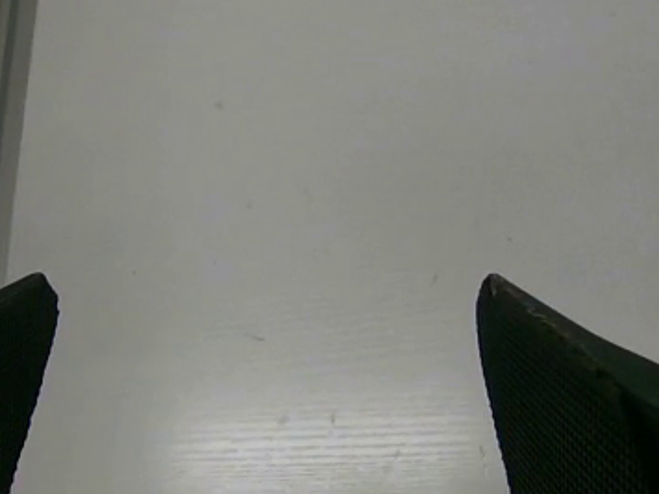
How far into the scene is the surface at (635,470), counting from the camera?
A) 82 millimeters
B) 207 millimeters
C) 130 millimeters
D) 51 millimeters

A

The surface at (613,110) is how far from the camera?
A) 458 millimeters
B) 1363 millimeters
C) 790 millimeters

A

How far apart are the surface at (52,259) and the surface at (613,110) in real space, point to point?
A) 378 millimeters
B) 212 millimeters
C) 674 millimeters
D) 119 millimeters

A

Estimate the true distance between the surface at (187,63) and the surface at (635,470).
A) 776 millimeters
B) 486 millimeters

B

Estimate how far from the lens the surface at (458,102) is.
A) 255 millimeters
B) 477 millimeters
C) 137 millimeters
D) 891 millimeters

B

From where this photo was taken, how far away is the surface at (187,63)?
A) 520 millimeters
B) 918 millimeters

A

Camera-to-surface at (321,393) range?
A) 430 millimeters
B) 280 millimeters

A

How far are the surface at (458,102) and the surface at (339,52) from each other?
A) 187 millimeters
B) 91 millimeters
C) 781 millimeters
D) 382 millimeters

B

